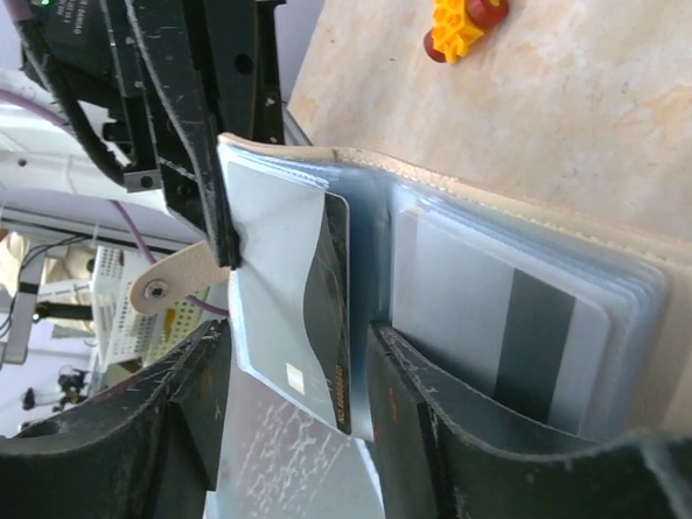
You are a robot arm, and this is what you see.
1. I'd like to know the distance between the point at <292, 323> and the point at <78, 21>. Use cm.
21.3 centimeters
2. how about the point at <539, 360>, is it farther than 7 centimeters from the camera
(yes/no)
yes
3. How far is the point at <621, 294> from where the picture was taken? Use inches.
3.3 inches
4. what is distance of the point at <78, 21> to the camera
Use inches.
10.0 inches
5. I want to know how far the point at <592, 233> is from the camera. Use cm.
9.1 centimeters
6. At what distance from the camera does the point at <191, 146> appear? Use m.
0.181 meters
